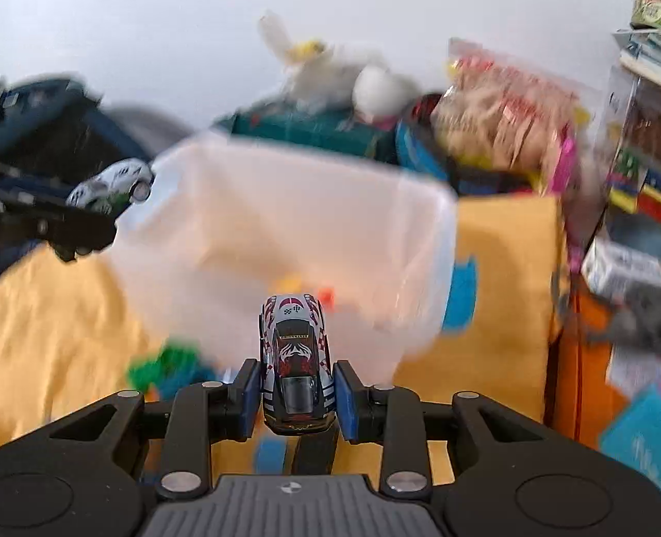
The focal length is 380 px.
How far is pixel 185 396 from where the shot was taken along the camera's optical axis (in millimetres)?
87

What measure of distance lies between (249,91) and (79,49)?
667mm

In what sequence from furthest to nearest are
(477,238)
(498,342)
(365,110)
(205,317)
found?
1. (365,110)
2. (477,238)
3. (498,342)
4. (205,317)

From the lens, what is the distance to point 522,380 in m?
0.321

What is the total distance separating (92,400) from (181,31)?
85.0cm

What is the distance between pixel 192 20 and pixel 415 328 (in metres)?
0.880

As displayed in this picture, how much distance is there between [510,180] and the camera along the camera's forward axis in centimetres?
48.7

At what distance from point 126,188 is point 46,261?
1.172ft

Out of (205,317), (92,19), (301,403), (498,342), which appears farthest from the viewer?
(92,19)

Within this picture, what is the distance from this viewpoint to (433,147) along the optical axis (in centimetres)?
50.4

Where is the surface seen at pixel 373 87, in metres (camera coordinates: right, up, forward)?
(0.073, 0.291, 0.572)

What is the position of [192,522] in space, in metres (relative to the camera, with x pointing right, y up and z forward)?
(-0.019, -0.035, 0.043)

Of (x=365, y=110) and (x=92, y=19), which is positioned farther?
(x=92, y=19)

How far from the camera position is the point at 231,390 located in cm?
10.3

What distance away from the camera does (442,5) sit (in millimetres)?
525

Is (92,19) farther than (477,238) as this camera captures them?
Yes

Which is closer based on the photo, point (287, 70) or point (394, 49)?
point (287, 70)

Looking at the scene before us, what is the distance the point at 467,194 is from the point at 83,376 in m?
0.518

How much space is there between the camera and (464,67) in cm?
54.9

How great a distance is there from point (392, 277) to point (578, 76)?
1.633 ft

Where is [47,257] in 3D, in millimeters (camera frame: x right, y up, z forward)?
(-362, 18, 398)

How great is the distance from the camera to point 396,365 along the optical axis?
0.244m

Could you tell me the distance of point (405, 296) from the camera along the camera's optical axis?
37.9 centimetres
